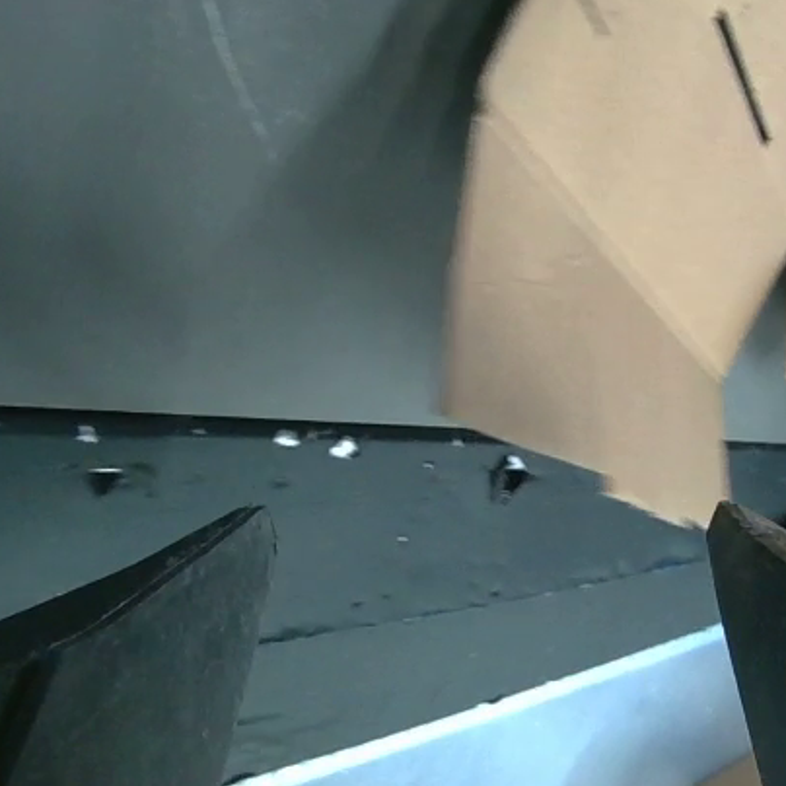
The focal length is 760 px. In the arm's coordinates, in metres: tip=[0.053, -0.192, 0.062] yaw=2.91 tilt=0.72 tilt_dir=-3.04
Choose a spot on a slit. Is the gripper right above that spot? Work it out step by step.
Slit: at (720, 16)
Spot straight below the gripper: (340, 396)
Error right in the image: about 0.120 m
Error up in the image: about 0.069 m
Image right, in the arm's axes = (cos(yaw), sin(yaw)) = (cos(2.91), sin(2.91)) = (-0.973, 0.230)
Image up, in the arm's axes = (-sin(yaw), cos(yaw)) = (-0.230, -0.973)
Move = error right * image right + error up * image up = 0.120 * (-0.973, 0.230) + 0.069 * (-0.230, -0.973) = (-0.133, -0.040) m
New position = tip + move = (0.053, -0.192) + (-0.133, -0.040) = (-0.080, -0.232) m
Length of the move = sqrt((-0.133)^2 + (-0.040)^2) = 0.139 m
Lined up (within 0.02 m)? 0.139 >= 0.02, so no
